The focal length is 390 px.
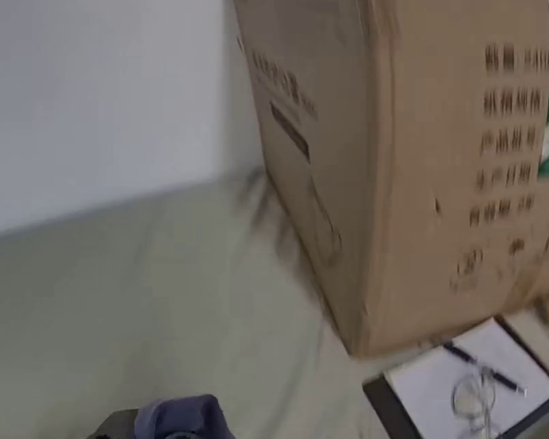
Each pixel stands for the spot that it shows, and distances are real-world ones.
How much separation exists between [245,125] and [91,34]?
424mm

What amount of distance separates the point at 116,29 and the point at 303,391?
31.27 inches

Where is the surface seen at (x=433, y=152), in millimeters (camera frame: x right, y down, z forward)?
(159, -65, 369)

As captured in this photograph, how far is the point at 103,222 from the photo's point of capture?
2.839 feet

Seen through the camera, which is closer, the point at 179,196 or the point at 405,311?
the point at 405,311

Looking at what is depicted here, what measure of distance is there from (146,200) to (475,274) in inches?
29.67

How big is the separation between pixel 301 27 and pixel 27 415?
652mm

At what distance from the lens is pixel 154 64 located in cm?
81.8

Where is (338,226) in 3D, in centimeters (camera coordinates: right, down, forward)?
(8.4, 0.8, 51.5)

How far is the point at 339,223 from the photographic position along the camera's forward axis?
507mm

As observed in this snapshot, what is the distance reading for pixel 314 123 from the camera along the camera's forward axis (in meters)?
0.518

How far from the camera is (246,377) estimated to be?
50.8cm

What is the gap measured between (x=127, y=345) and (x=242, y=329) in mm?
183

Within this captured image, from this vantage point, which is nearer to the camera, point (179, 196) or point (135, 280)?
point (135, 280)

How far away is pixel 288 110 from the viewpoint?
0.637 m

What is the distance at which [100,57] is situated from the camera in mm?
769

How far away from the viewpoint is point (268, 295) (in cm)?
63.9

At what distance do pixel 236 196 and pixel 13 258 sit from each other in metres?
0.563

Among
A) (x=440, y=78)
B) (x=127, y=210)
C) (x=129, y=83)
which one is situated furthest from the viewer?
(x=127, y=210)

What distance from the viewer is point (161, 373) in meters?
0.511

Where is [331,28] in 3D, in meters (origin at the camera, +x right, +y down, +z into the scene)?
(0.067, -0.188, 0.367)

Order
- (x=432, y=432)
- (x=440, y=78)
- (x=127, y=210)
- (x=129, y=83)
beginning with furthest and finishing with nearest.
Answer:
(x=127, y=210) → (x=129, y=83) → (x=432, y=432) → (x=440, y=78)

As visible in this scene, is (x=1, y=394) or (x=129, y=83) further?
(x=129, y=83)
